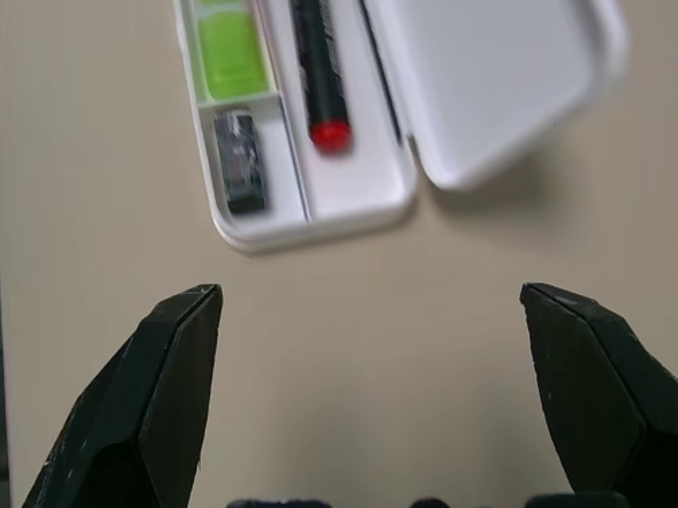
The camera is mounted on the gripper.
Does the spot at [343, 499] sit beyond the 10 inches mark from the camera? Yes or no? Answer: no
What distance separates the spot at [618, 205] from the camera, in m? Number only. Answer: 0.234
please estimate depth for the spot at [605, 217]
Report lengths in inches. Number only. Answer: 9.1
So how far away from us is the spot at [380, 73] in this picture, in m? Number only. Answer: 0.239
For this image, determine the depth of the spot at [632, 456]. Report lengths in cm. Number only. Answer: 7.8
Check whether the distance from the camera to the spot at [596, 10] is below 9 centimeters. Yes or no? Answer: no
